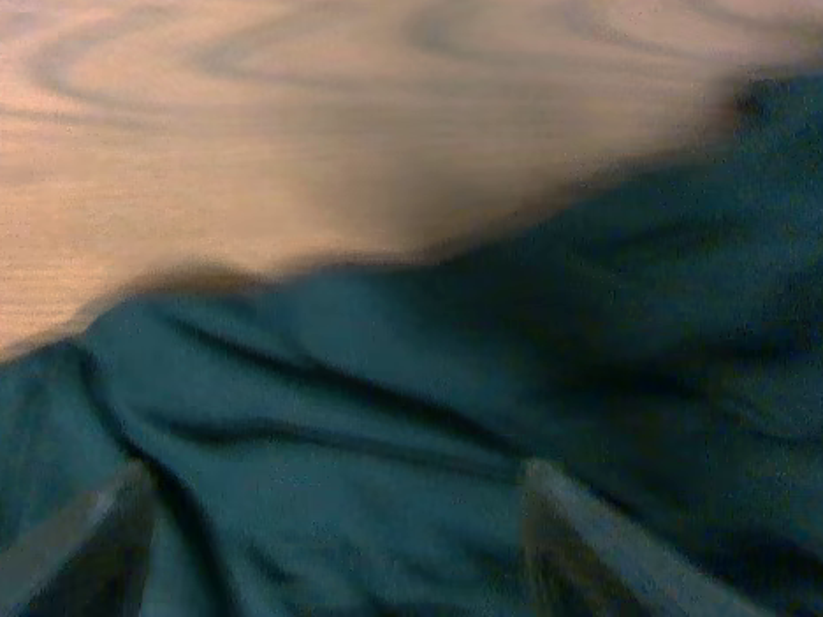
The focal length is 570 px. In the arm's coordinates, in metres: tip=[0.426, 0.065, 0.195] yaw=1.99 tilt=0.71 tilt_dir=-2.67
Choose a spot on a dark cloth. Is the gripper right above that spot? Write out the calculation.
Dark cloth: pixel (626, 343)
Spot straight below the gripper: (351, 479)
Offset right in the image: about 0.146 m
Offset up in the image: about 0.071 m
Image right, in the arm's axes = (cos(yaw), sin(yaw)) = (cos(1.99), sin(1.99)) = (-0.407, 0.913)
Image up, in the arm's axes = (-sin(yaw), cos(yaw)) = (-0.913, -0.407)
Move = offset right * image right + offset up * image up = 0.146 * (-0.407, 0.913) + 0.071 * (-0.913, -0.407) = (-0.124, 0.104) m
Goal = tip + move = (0.426, 0.065) + (-0.124, 0.104) = (0.302, 0.169) m
Length of the move = sqrt((-0.124)^2 + 0.104^2) = 0.162 m
Lined up (within 0.02 m)? 0.162 >= 0.02, so no
